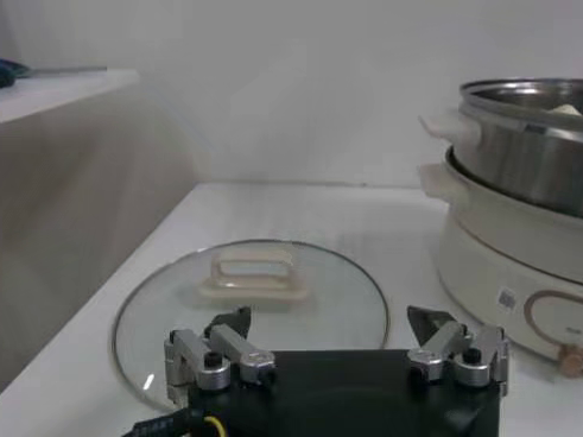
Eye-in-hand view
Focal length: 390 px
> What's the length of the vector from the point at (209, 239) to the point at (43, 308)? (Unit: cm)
65.5 cm
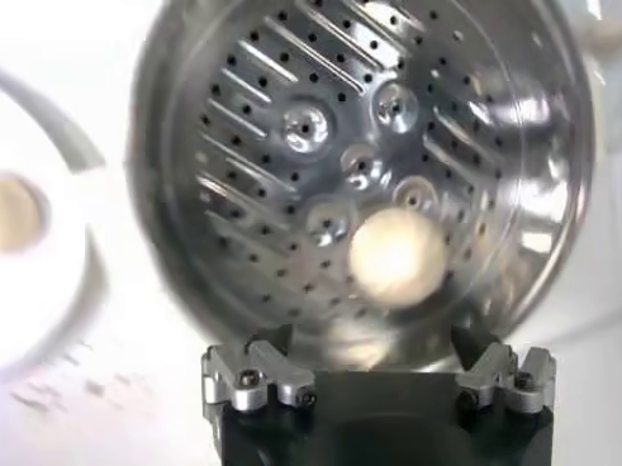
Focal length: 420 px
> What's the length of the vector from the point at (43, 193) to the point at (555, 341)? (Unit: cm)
58.6 cm
